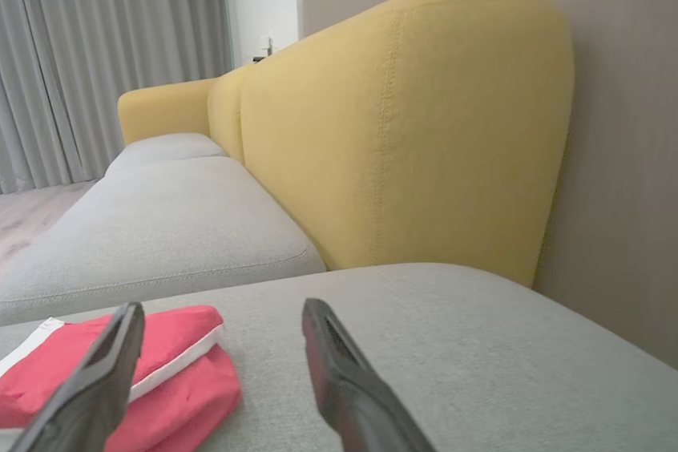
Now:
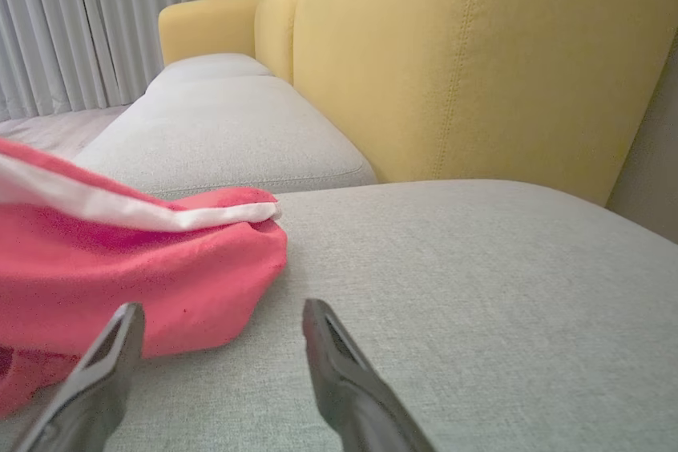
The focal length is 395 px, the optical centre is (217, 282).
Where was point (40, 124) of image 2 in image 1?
[3, 202]
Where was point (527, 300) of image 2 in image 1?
[452, 412]
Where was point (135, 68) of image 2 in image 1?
[97, 145]
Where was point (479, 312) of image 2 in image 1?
hidden
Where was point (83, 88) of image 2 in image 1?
[47, 166]
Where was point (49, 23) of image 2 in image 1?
[12, 108]
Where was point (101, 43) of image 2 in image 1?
[63, 125]
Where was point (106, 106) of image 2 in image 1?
[70, 182]
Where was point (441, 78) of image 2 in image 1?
[367, 171]
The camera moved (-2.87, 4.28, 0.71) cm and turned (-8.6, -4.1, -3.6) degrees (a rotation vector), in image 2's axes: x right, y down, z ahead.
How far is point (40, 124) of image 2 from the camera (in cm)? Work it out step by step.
In image 1: (3, 202)
Lens distortion: small
With the camera's turn undone = (3, 202) rotated by (8.6, 4.1, 3.6) degrees = (37, 129)
Disparity in y = 129 − 124 = 5 px, too small to triangulate
Estimated depth ≈ 308.6 cm
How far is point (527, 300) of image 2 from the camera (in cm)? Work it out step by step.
In image 1: (452, 412)
Lens distortion: small
With the camera's turn undone = (452, 412) rotated by (8.6, 4.1, 3.6) degrees = (474, 368)
Disparity in y = 368 − 300 = 68 px
Pixels from centre = 368 − 282 = 86 px
Depth = (focal length × move down − pixels from centre × move ahead) ÷ disparity = (395 × 4.28 − 86 × 0.71) ÷ 68 = (1690.6 − 61.06) ÷ 68 = 1629.54 ÷ 68 = 24.0 cm
